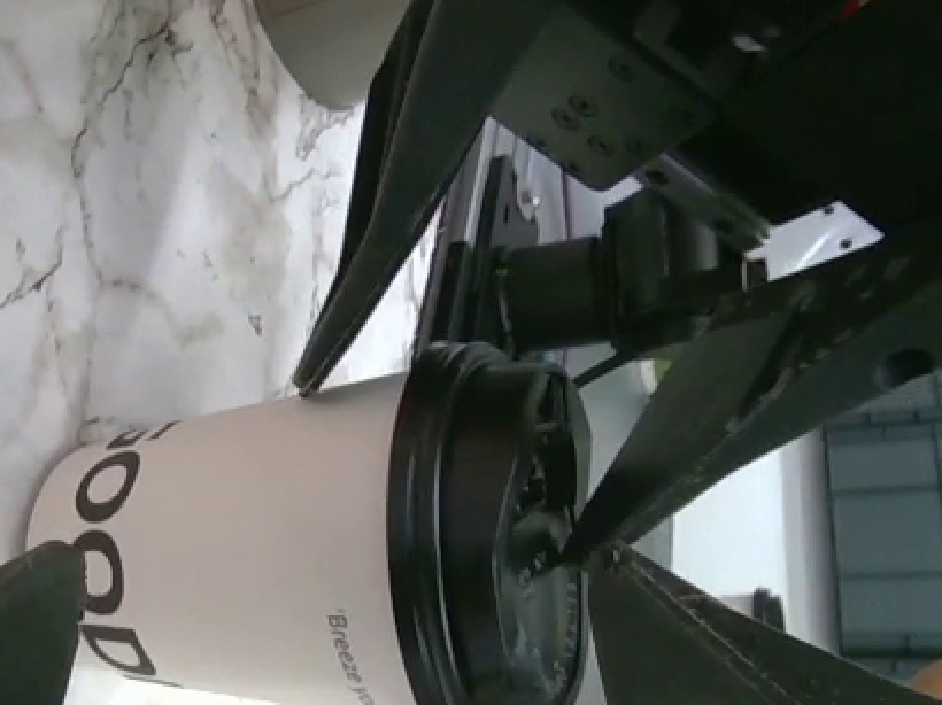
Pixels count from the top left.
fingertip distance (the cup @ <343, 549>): 2.0 cm
